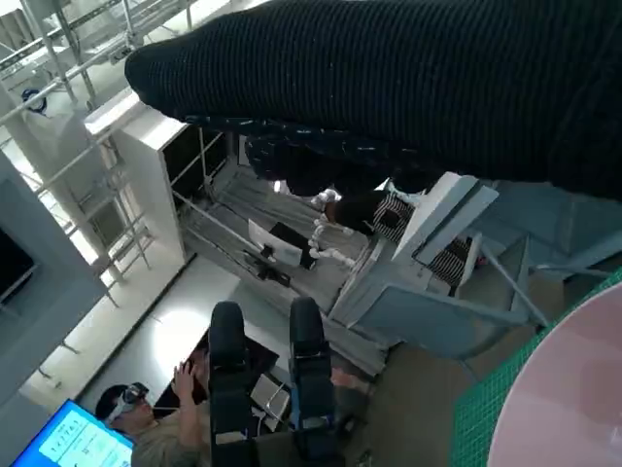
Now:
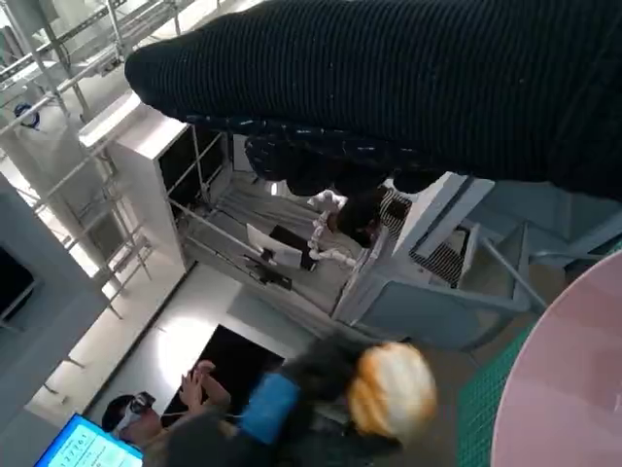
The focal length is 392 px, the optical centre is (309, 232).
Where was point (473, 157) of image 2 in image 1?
on the gripper
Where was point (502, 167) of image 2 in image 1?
on the gripper
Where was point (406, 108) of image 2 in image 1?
on the gripper
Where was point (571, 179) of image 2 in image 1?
on the gripper
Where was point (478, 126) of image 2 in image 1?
on the gripper
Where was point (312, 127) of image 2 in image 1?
on the gripper
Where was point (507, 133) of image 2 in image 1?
on the gripper
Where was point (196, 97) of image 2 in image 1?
on the gripper
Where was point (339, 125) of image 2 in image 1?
on the gripper
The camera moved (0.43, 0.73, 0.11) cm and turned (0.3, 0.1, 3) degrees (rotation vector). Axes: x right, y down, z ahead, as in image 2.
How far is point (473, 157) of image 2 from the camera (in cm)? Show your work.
In image 1: it moves with the camera, so can't triangulate
Depth by eye ≈ 6.5 cm
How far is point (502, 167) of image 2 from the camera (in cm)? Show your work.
In image 1: it moves with the camera, so can't triangulate
Depth by eye ≈ 6.4 cm
